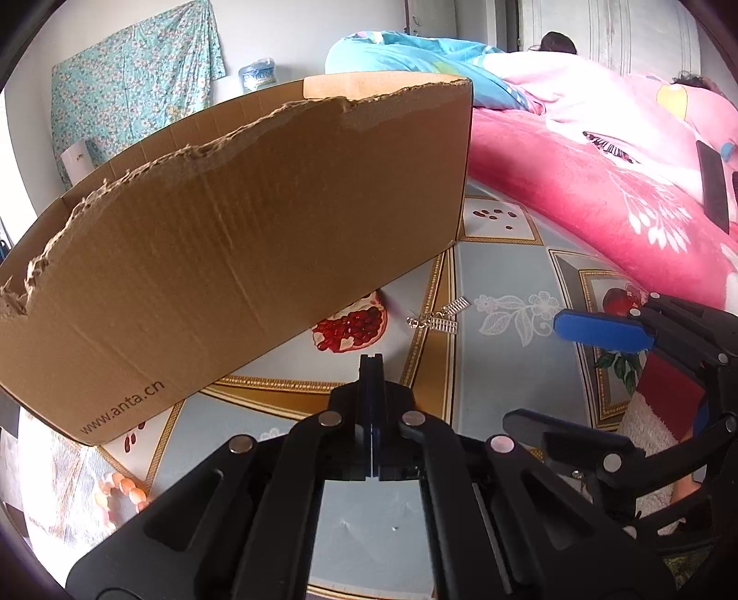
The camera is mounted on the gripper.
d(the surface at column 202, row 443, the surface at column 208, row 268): 9 cm.
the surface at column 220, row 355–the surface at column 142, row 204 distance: 8 cm.
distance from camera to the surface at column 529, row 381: 12 cm.
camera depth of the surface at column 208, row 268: 10 cm.
